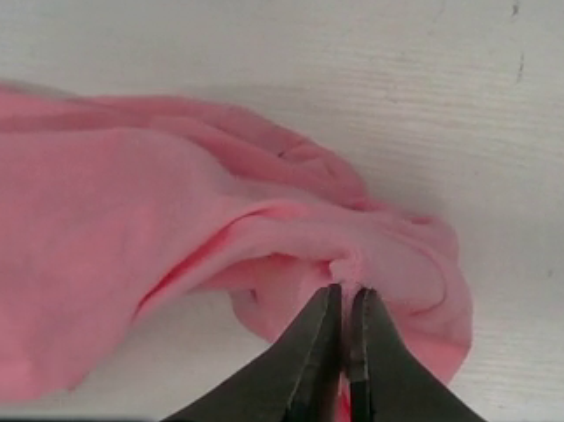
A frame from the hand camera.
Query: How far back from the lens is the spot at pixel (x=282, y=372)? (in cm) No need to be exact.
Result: 10
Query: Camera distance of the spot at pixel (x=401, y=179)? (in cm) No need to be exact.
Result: 37
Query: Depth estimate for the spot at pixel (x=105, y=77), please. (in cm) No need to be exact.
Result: 39
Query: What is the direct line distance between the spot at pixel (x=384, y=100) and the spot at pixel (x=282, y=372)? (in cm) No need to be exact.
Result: 29
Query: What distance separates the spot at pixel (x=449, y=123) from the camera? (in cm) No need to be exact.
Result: 36
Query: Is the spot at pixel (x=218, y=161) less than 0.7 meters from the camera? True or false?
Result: true
